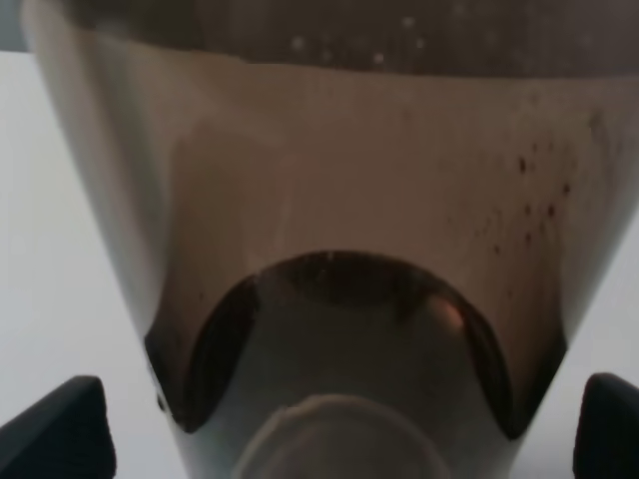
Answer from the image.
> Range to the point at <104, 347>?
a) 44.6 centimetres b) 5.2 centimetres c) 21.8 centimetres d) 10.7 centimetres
c
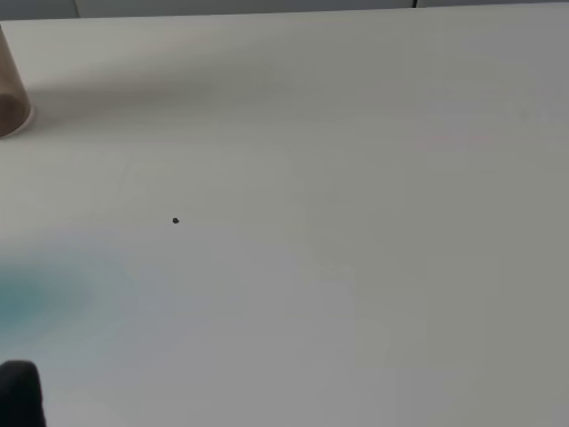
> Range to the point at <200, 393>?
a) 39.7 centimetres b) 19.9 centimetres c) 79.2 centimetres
a
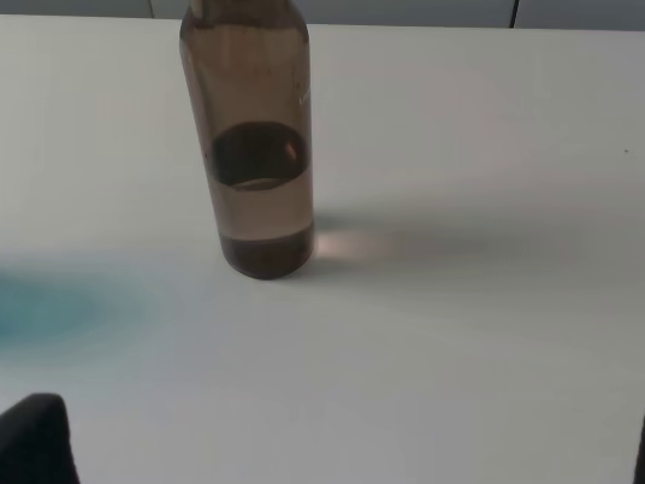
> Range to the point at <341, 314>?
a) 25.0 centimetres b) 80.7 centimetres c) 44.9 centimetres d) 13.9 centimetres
c
